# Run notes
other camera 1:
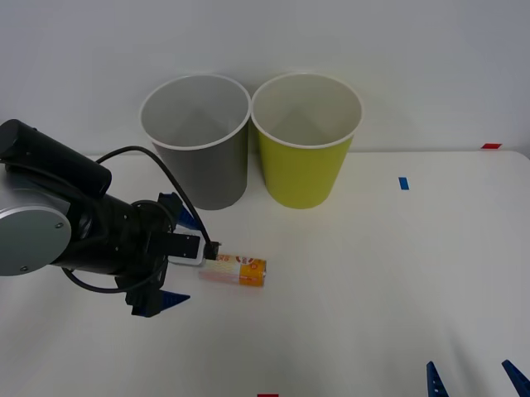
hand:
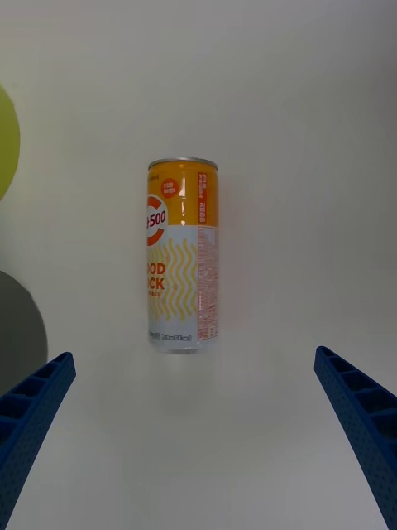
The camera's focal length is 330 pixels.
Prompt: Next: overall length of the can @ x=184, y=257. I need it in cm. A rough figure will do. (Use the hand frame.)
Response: Approximately 13 centimeters

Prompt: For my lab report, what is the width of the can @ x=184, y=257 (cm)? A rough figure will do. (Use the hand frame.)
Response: Approximately 5 centimeters

